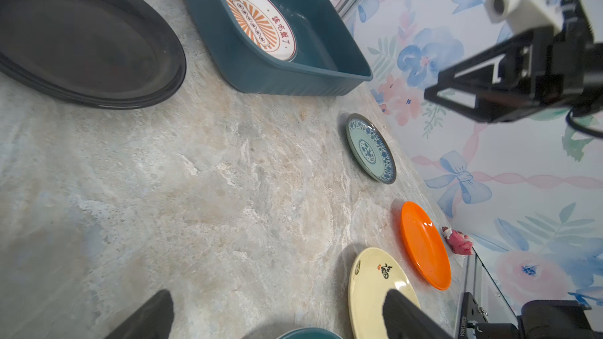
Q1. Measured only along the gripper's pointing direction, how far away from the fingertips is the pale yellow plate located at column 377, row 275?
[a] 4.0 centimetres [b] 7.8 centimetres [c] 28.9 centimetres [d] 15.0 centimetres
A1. [d] 15.0 centimetres

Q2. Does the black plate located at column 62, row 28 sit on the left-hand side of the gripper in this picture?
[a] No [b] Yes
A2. [b] Yes

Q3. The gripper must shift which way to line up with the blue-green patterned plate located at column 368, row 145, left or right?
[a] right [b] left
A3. [a] right

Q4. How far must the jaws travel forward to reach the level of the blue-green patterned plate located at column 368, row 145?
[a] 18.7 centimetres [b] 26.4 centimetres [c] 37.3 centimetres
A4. [c] 37.3 centimetres

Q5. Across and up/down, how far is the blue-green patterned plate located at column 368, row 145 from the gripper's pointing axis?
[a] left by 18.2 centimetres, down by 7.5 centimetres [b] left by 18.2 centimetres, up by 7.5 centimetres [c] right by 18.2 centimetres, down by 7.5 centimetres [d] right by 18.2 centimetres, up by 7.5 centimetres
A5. [c] right by 18.2 centimetres, down by 7.5 centimetres

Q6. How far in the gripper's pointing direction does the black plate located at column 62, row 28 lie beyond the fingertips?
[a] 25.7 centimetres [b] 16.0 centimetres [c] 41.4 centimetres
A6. [b] 16.0 centimetres

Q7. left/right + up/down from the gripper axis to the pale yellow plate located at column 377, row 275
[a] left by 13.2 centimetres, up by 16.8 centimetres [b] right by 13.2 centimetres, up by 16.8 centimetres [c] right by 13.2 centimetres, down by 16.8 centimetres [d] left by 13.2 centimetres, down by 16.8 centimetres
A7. [c] right by 13.2 centimetres, down by 16.8 centimetres

